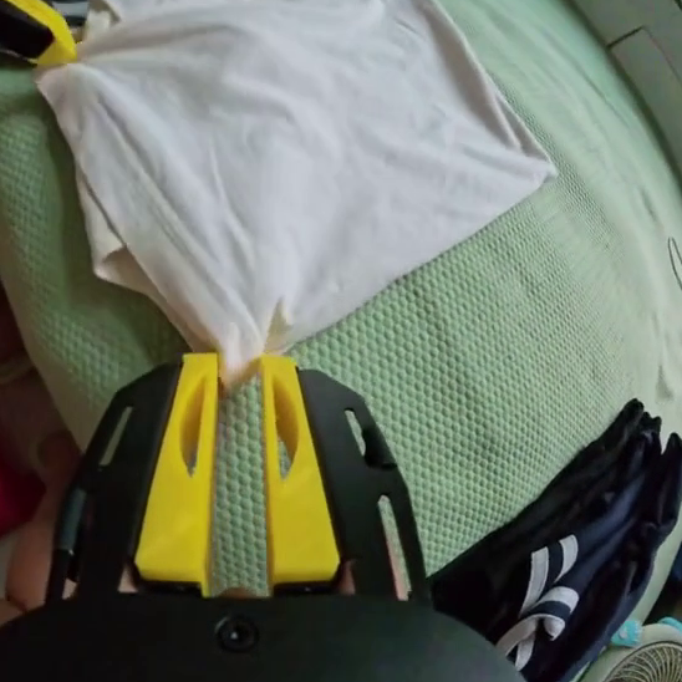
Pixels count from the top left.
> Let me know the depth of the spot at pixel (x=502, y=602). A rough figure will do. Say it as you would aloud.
Eighteen centimetres
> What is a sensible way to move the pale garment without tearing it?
Pinch an edge and lift gently
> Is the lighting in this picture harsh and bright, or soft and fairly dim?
Soft and fairly dim
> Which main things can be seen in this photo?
White cloth, gripper, green bedding, dark folded fabric, fan
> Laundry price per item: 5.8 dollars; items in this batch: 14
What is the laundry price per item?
5.8 dollars
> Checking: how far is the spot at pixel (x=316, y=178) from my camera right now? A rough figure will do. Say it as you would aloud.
Twenty centimetres
